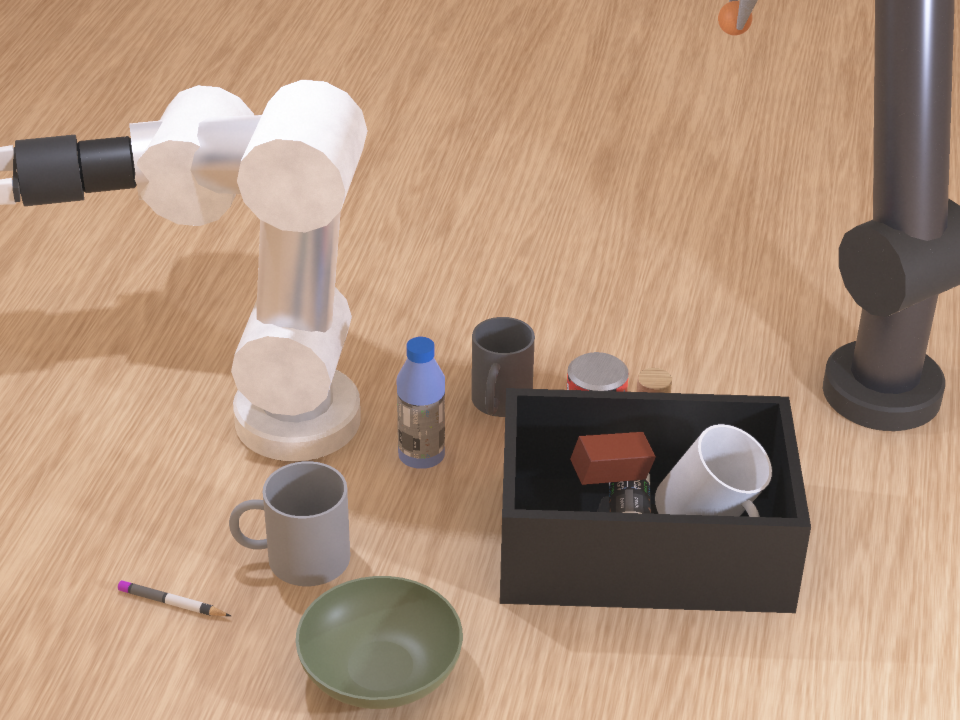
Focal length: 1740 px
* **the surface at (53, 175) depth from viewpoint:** 6.1 ft
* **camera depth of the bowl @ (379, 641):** 5.6 ft
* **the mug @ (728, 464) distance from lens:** 6.0 ft
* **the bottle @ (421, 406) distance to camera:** 6.1 ft
